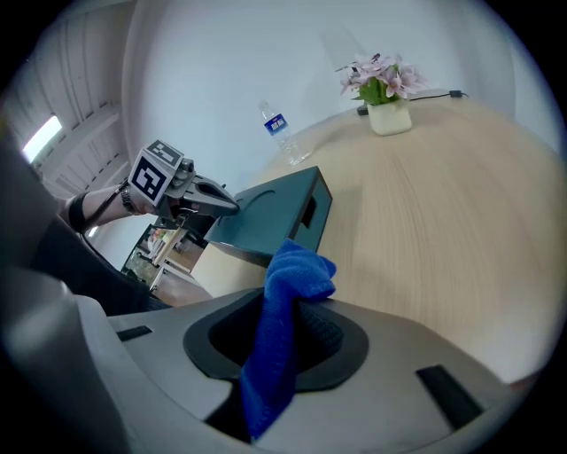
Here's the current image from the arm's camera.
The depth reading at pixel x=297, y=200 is 0.17 m.
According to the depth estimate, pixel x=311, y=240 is 0.17 m from the camera.
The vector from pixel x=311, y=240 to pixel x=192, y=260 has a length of 3.17 m.
